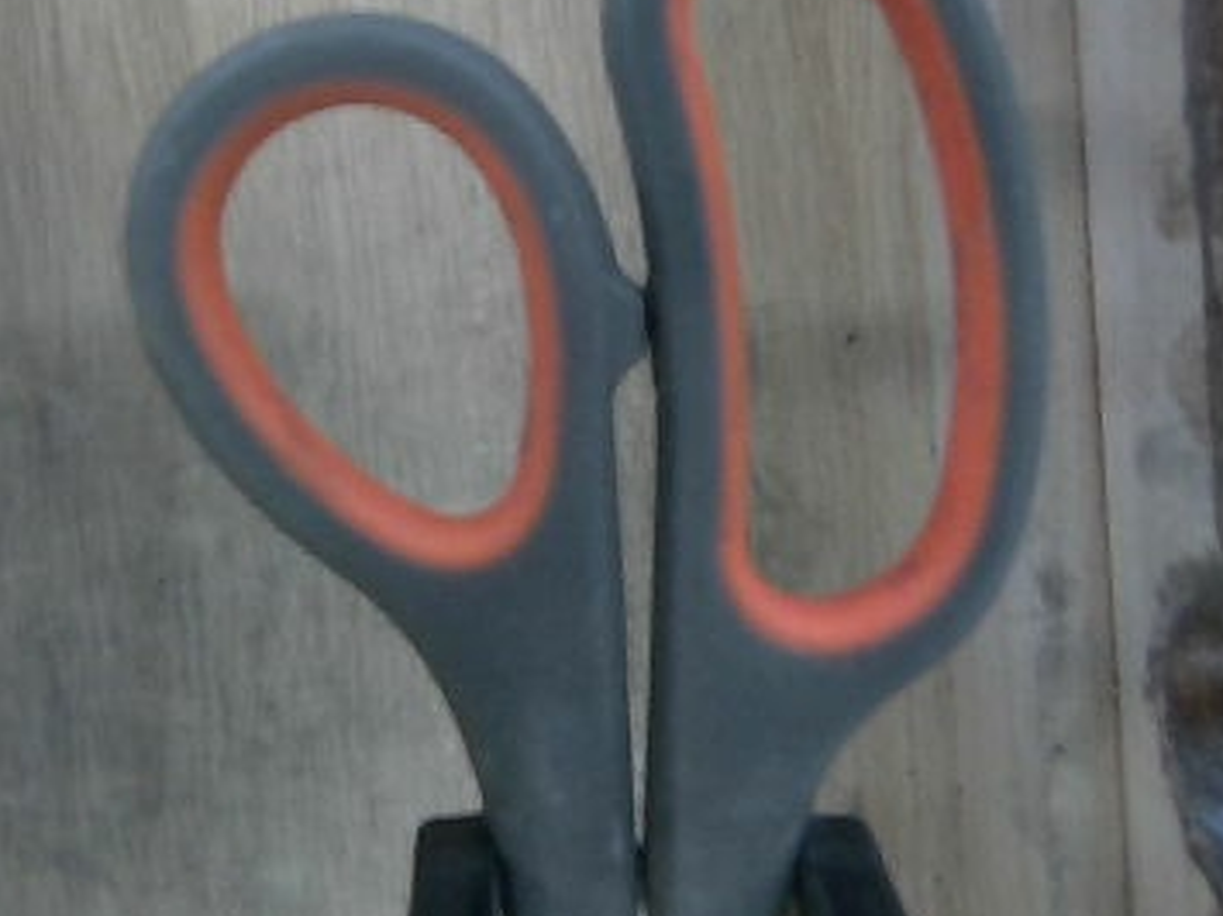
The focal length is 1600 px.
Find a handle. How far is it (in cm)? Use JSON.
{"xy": [766, 656], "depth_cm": 14.3}
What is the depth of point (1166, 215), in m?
0.17
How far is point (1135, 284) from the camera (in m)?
0.18
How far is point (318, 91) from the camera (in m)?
0.14
